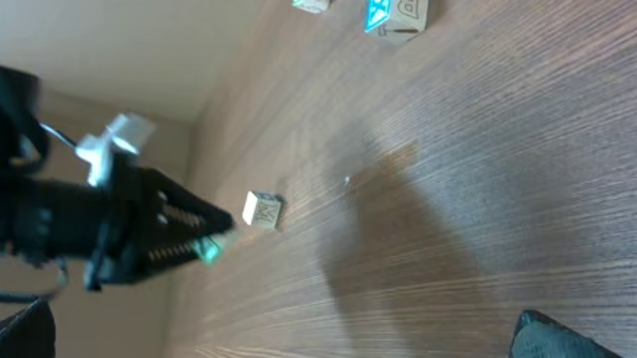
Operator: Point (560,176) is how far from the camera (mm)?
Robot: 214mm.
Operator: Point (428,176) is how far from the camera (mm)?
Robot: 292mm.
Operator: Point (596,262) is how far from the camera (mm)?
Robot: 193mm.
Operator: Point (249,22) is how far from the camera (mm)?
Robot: 774mm.
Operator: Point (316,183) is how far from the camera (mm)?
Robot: 434mm.
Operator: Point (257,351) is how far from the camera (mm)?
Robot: 481mm.
